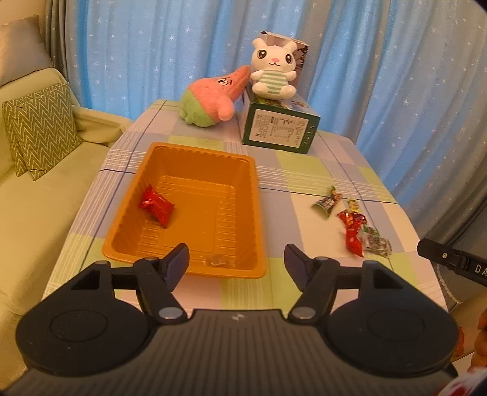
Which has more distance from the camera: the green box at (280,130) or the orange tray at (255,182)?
the green box
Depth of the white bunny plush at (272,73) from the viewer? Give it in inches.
21.1 in
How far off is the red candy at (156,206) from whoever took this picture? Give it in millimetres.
357 mm
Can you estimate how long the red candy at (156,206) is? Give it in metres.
0.062 m
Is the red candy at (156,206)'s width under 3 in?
yes
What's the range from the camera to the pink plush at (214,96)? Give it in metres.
0.597 m
